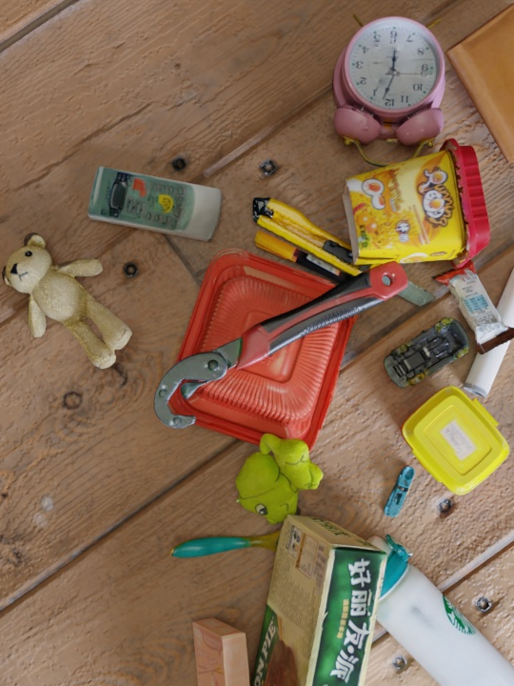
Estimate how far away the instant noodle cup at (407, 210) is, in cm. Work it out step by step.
Edges: (343, 203), (485, 203)
Physical size across the line of sight ≈ 14.0 cm
Apparent size = 485 - 343 = 142 px
Focal length ≈ 870 px
Distance = focal length × physical size / apparent size = 870 × 14.0 / 142 = 85.8 cm
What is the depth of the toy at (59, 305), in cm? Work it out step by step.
Edges: (2, 270), (131, 332)
Physical size across the line of sight ≈ 14.4 cm
Apparent size = √((131 - 2)² + (332 - 270)²) = 143 px
Distance = focal length × physical size / apparent size = 870 × 14.4 / 143 = 87.6 cm
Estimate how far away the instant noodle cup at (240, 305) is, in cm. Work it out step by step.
Edges: (293, 267), (237, 439)
Physical size across the line of sight ≈ 18.0 cm
Apparent size = √((293 - 237)² + (439 - 267)²) = 181 px
Distance = focal length × physical size / apparent size = 870 × 18.0 / 181 = 86.5 cm
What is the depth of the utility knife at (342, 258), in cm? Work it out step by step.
Edges: (252, 203), (427, 303)
Physical size across the line of sight ≈ 21.0 cm
Apparent size = √((427 - 252)² + (303 - 203)²) = 202 px
Distance = focal length × physical size / apparent size = 870 × 21.0 / 202 = 90.4 cm
